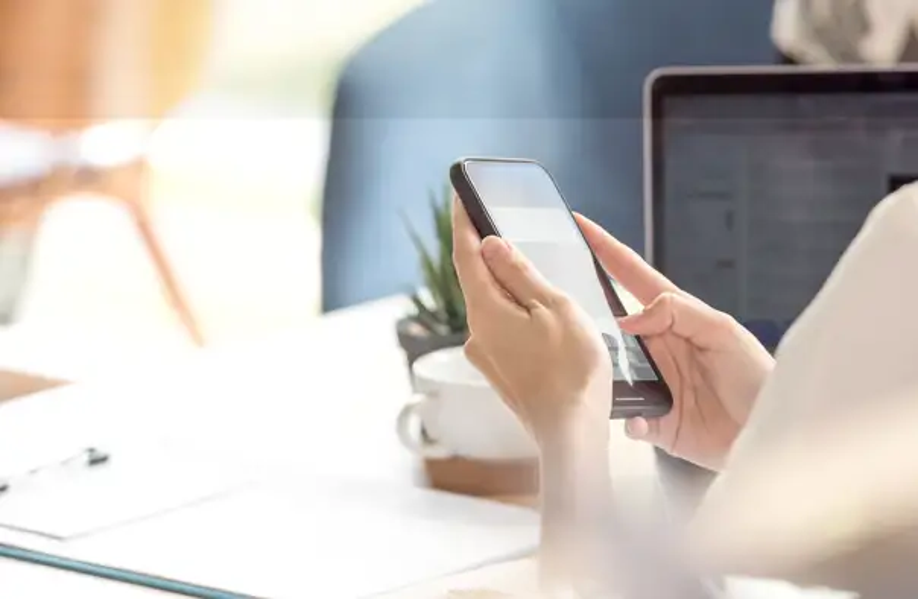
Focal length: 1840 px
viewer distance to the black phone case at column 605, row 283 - 88.8 cm.
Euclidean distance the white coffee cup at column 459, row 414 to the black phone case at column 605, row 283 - 11.2 cm.
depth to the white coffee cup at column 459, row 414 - 94.4 cm.
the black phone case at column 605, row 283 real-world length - 15.2 cm.
